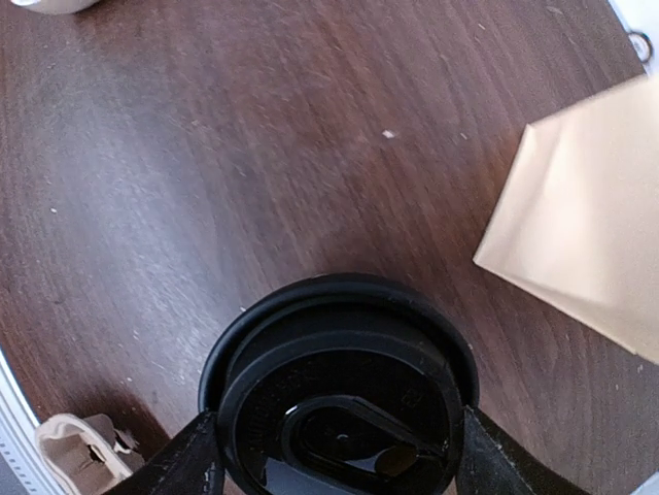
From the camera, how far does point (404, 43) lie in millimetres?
216

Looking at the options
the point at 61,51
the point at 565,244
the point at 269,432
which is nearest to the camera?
the point at 269,432

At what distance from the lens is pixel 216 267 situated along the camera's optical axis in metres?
0.225

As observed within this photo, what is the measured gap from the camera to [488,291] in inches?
9.05

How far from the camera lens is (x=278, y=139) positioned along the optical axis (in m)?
0.220

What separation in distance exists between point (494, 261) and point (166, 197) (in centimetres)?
22.2

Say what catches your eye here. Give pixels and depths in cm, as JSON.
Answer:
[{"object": "tan paper bag", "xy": [586, 238], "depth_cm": 12.6}, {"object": "dark brown wood-grain table", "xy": [207, 154], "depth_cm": 22.0}, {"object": "takeout coffee", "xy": [339, 401], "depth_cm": 8.4}]

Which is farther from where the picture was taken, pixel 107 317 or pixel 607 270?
pixel 107 317

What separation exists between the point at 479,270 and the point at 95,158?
295mm

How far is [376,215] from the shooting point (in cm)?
22.5

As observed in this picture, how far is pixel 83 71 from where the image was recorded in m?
0.211

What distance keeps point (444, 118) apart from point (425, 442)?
0.203 m

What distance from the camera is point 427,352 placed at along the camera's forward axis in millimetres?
84

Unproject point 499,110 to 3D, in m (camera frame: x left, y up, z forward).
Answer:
(-0.119, 0.097, 0.221)

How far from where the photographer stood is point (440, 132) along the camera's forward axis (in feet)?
0.726

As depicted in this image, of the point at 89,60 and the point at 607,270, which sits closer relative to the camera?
the point at 607,270

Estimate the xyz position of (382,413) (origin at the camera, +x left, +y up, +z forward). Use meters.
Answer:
(-0.013, -0.044, 0.085)

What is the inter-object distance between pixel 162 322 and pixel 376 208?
17.1 cm
